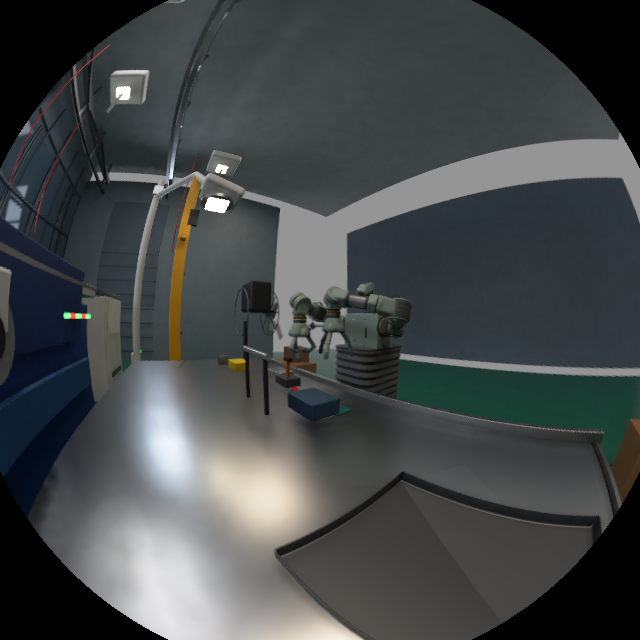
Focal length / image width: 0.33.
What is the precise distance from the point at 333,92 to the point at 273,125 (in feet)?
5.747

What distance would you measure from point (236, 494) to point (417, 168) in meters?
7.646

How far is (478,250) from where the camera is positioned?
5.783 meters

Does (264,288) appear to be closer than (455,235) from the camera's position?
Yes

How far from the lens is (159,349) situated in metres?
4.913

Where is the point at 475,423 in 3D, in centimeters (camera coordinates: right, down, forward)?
(60.7, 40.4, 60.8)

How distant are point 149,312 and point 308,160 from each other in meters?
6.451

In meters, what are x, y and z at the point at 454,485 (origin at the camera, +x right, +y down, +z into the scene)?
(0.336, 0.413, 0.342)

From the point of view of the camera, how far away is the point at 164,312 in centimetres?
502.5

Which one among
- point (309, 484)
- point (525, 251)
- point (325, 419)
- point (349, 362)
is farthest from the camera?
point (525, 251)

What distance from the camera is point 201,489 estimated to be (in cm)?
33.6

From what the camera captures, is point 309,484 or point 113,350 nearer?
point 309,484

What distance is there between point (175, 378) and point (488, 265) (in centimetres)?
833.1

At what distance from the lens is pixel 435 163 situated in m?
4.553

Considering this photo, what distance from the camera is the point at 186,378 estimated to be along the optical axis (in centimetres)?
122.0

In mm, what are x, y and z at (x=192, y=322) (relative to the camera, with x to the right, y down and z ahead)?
(-3791, 74, 5570)

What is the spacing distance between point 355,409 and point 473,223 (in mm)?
8289

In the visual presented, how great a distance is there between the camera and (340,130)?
3.879 metres

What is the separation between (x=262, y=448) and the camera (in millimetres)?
572

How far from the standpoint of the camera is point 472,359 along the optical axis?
6.008 metres

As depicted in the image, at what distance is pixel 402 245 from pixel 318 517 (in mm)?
9553

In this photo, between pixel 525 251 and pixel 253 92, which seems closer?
pixel 253 92

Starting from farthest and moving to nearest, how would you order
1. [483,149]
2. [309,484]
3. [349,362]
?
[483,149] → [349,362] → [309,484]
